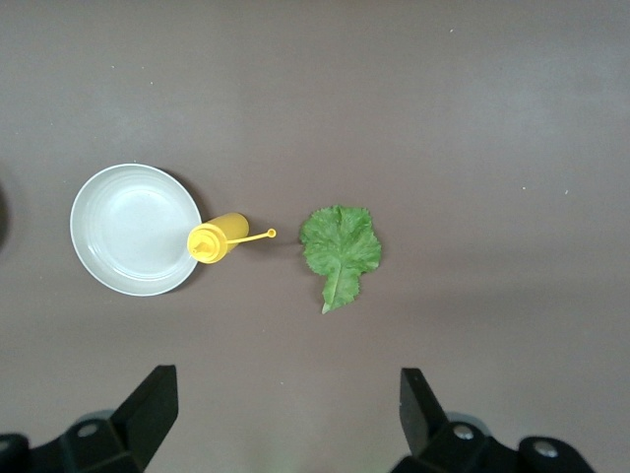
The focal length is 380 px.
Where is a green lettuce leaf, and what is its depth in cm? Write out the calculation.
Position in the image: (342, 246)
Opposite edges: (328, 206), (356, 295)
Apparent span = sqrt((356 - 328)**2 + (295 - 206)**2) = 93 px
True span ~ 14.2 cm
Depth = focal length * true span / apparent span = 380 * 14.2 / 93 = 58.0 cm
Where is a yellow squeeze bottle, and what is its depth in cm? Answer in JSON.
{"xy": [213, 238], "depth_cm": 43.1}
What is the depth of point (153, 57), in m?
0.541
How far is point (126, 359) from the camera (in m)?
0.625
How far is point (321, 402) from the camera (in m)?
0.634
